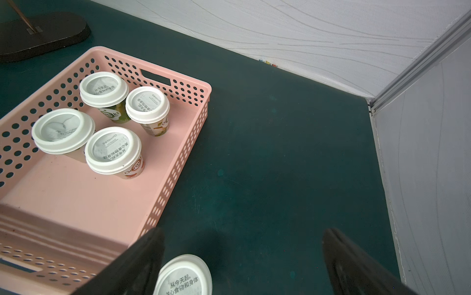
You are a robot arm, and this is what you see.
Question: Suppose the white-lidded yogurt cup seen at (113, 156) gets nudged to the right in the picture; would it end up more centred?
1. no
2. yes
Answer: 2

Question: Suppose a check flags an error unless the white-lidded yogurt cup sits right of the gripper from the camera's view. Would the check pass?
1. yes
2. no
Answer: 2

